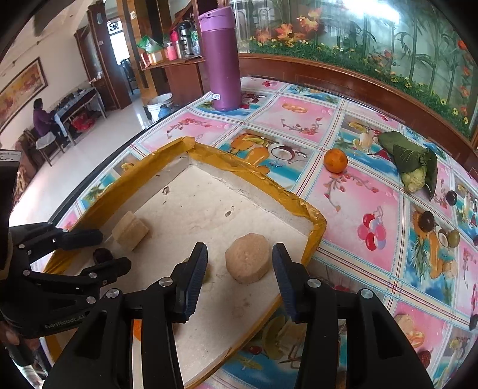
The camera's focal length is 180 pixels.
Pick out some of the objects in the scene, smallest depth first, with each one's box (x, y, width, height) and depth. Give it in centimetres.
1. dark round fruit: [249, 346, 13, 9]; 11.1 cm
2. beige cube block: [111, 211, 38, 40]; 15.8 cm
3. orange fruit: [324, 148, 24, 26]; 19.9 cm
4. pink bottle: [166, 42, 11, 18]; 117.5 cm
5. white bucket: [147, 93, 26, 28]; 148.8 cm

